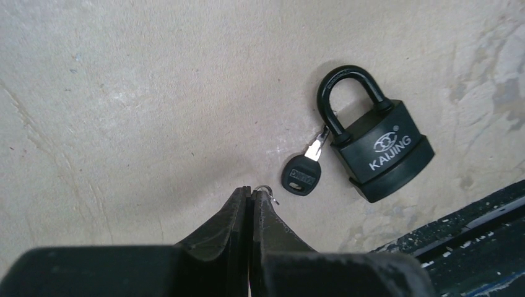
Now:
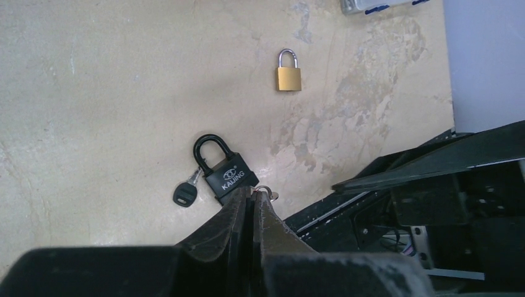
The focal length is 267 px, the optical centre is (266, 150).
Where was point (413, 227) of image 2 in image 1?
out of view
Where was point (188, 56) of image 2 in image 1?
out of view
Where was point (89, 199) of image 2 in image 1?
[155, 184]
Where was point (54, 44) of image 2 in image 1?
out of view
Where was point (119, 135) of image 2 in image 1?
[190, 74]
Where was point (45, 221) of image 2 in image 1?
[100, 216]
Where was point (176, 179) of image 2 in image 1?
[286, 150]
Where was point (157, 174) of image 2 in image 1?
[255, 141]
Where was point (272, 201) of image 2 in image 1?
[440, 183]
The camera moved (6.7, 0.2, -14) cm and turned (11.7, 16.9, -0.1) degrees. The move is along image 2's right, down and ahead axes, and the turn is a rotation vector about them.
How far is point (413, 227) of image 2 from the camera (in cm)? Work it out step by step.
Same point in image 1: out of view, so can't triangulate
Depth by eye ≈ 21.6 cm
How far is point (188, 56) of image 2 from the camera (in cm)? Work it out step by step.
Same point in image 1: out of view, so can't triangulate
Depth by eye ≈ 30.8 cm
